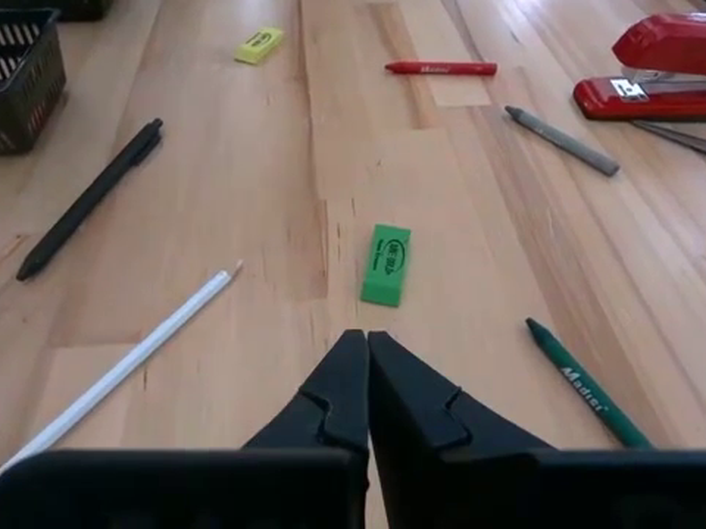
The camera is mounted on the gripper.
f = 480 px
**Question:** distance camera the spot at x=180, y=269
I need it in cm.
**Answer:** 25.4

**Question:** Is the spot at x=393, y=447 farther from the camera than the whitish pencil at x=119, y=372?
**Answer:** No.

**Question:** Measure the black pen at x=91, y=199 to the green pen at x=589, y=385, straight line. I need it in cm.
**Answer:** 28.3

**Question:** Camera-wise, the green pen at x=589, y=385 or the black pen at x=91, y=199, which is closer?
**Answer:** green pen

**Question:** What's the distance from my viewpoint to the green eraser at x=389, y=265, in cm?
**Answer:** 25.2

